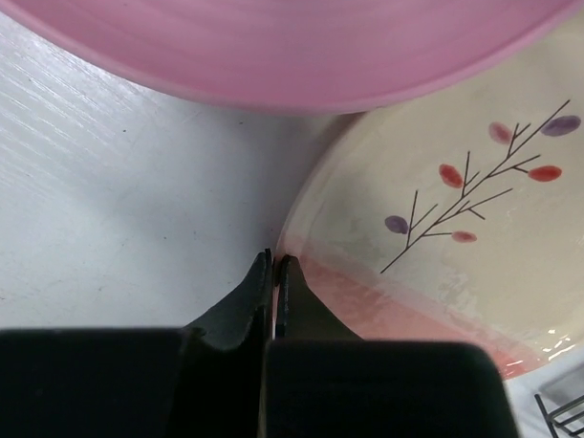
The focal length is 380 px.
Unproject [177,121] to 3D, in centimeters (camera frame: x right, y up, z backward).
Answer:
(-3.7, 3.1, -12.0)

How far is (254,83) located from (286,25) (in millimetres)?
20

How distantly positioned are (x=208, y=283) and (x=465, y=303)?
5.06 inches

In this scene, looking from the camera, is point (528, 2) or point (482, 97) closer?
point (528, 2)

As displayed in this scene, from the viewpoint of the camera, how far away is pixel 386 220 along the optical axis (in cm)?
15.3

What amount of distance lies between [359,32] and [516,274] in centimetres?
14.7

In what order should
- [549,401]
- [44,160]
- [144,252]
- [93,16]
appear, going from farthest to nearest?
[549,401]
[144,252]
[44,160]
[93,16]

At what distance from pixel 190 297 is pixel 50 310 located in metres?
0.058

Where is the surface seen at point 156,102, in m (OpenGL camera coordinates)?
(-0.042, 0.036, -0.116)

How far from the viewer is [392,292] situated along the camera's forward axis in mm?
177

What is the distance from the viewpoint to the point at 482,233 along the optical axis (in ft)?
0.538

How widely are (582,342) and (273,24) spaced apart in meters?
0.259

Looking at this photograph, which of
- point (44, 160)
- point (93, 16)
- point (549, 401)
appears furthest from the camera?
point (549, 401)

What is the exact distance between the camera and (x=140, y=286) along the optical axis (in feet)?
0.512

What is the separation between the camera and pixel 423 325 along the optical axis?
193mm

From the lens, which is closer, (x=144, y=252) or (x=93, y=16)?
(x=93, y=16)

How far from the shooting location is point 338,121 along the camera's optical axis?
0.128 meters

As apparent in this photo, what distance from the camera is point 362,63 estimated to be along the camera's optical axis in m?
0.100

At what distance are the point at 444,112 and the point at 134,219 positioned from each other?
117mm

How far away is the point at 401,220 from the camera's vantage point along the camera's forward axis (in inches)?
6.06

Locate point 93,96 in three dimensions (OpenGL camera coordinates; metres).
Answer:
(-0.060, 0.037, -0.112)

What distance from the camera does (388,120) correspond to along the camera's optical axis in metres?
0.128

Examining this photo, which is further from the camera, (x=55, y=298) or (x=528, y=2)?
(x=55, y=298)
